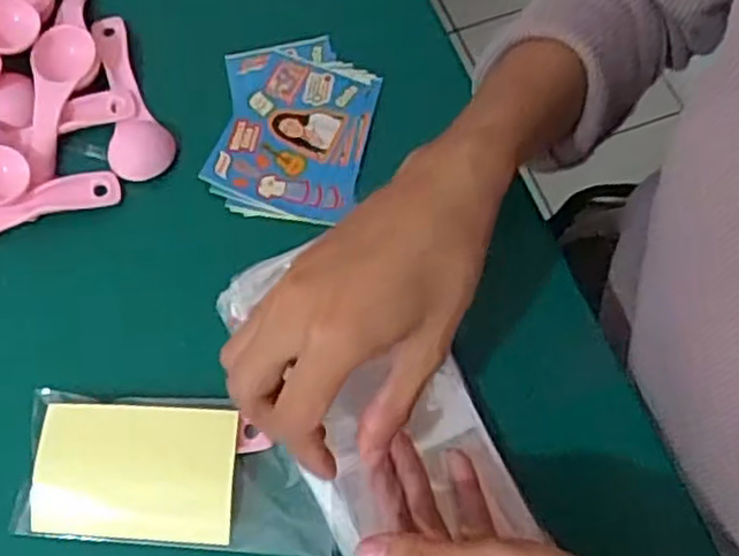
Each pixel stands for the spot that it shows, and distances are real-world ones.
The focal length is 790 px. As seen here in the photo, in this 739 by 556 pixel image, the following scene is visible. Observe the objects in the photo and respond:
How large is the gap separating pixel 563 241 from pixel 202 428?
0.272m

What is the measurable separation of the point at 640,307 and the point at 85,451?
26.4 cm

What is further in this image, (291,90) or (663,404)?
(291,90)

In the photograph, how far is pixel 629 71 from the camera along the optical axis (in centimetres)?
38.0

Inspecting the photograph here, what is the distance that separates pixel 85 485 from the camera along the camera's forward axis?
34.9cm

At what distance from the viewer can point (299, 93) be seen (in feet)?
1.426

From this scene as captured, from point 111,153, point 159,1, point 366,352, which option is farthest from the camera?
point 159,1

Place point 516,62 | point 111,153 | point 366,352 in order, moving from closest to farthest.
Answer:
point 366,352 → point 516,62 → point 111,153

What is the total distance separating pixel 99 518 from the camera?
1.127 ft

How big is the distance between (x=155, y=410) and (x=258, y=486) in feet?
0.194

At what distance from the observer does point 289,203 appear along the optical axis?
412 mm

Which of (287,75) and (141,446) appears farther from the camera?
(287,75)

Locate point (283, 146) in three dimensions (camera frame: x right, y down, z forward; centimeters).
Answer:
(-4.6, -7.0, 42.3)

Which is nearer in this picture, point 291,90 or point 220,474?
point 220,474

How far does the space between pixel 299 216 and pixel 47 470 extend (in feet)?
0.576

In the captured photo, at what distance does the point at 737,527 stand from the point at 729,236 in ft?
0.452

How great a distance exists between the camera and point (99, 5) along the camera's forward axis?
1.489 ft

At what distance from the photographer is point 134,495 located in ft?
1.137

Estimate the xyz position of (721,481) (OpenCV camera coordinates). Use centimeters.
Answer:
(15.1, 8.8, 35.1)

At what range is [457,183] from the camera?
0.293 meters

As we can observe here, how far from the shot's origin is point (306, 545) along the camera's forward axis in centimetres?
33.9

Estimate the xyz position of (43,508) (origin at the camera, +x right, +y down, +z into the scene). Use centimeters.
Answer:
(-15.0, 10.6, 34.5)
